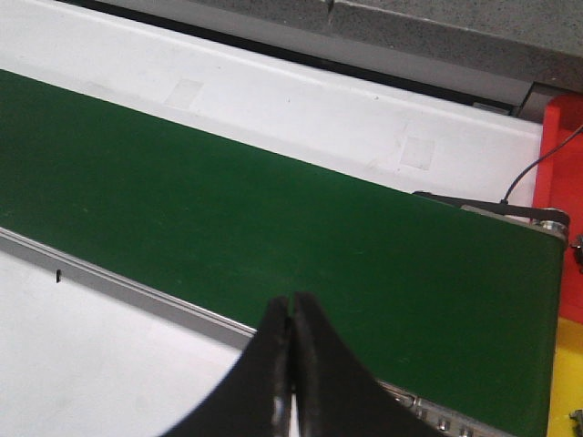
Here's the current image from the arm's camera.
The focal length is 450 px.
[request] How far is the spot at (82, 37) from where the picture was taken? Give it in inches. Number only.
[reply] 23.8
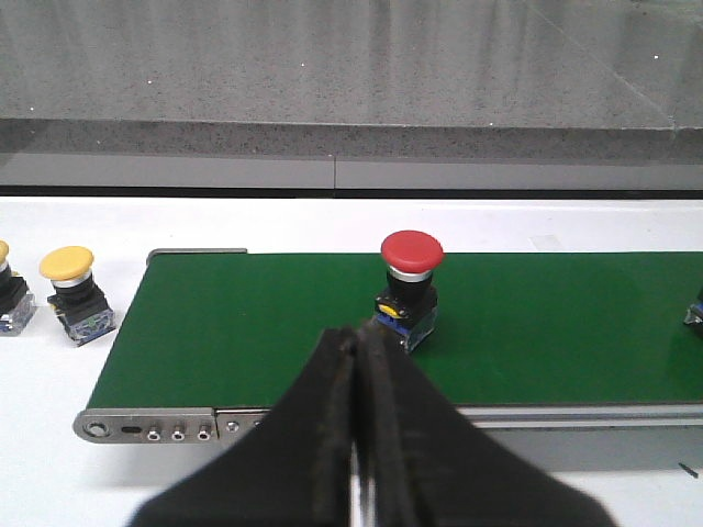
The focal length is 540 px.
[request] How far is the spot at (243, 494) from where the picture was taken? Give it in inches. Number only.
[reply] 2.4
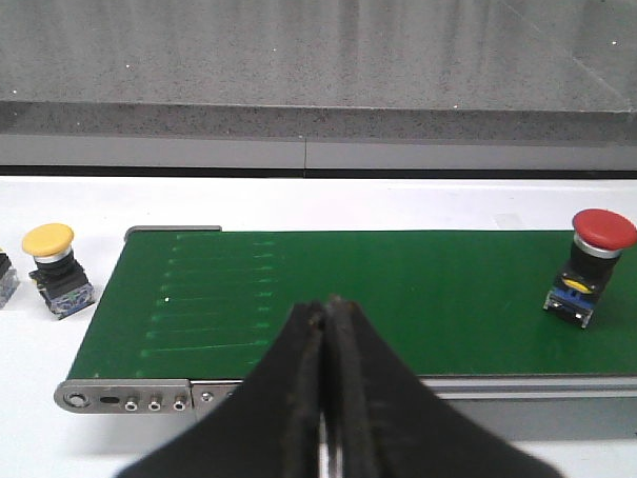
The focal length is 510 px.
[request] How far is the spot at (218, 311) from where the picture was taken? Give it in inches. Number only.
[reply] 14.5
